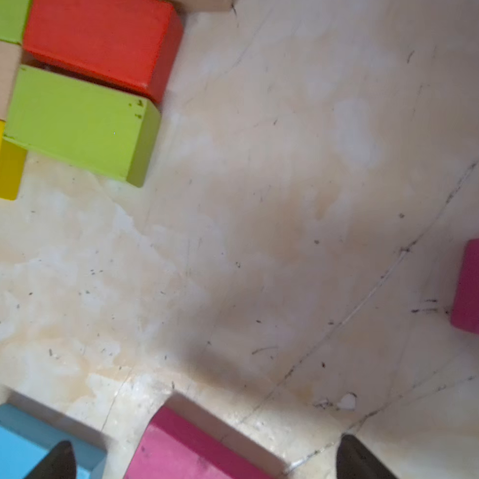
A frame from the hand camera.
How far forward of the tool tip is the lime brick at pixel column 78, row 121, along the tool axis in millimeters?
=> about 80 mm
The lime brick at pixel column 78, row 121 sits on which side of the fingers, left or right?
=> left
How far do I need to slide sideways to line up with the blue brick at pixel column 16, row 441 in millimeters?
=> left: 81 mm
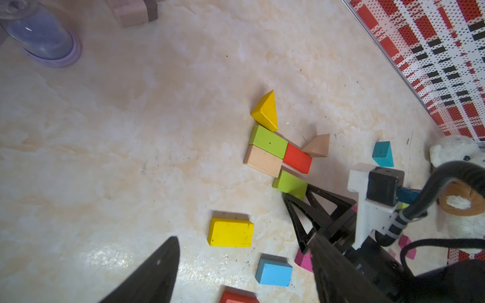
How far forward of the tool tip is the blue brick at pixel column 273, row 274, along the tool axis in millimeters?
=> about 89 mm
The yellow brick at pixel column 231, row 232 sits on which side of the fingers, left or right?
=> left
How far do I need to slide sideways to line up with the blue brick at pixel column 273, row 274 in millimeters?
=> right: 43 mm
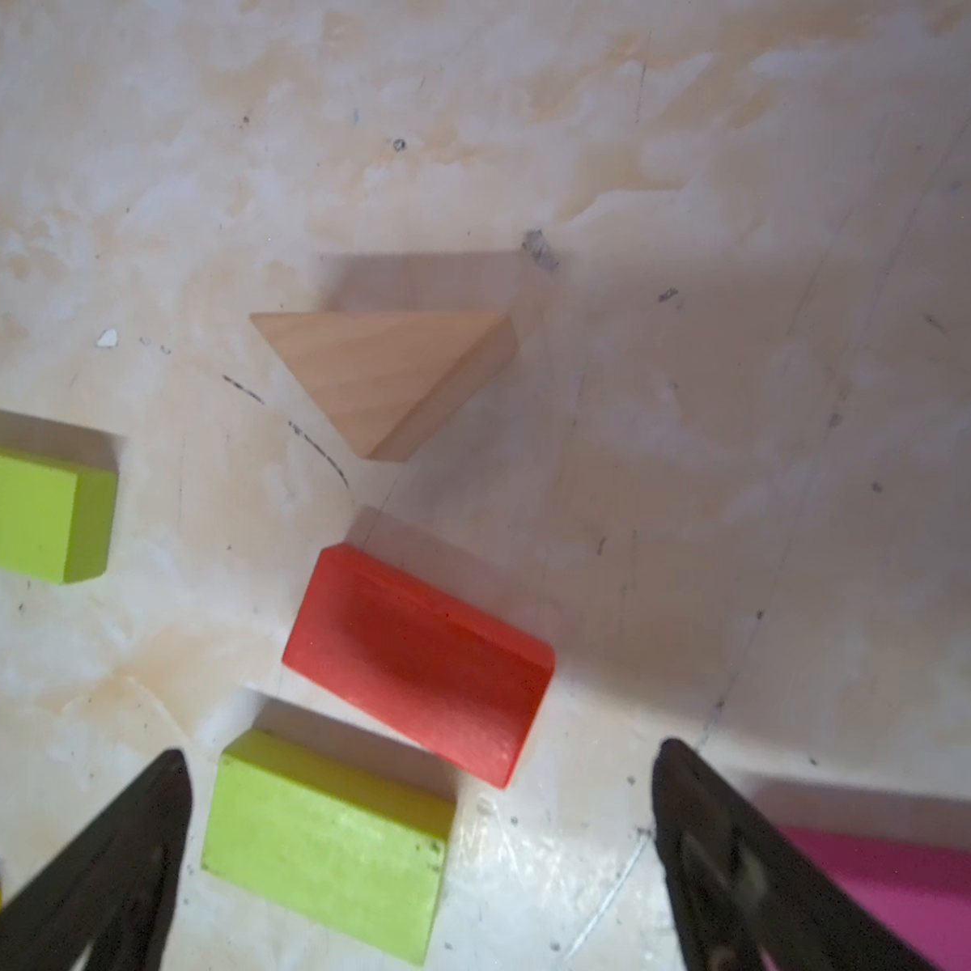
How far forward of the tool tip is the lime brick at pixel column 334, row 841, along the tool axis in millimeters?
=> about 19 mm
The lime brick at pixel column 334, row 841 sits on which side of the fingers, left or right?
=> left
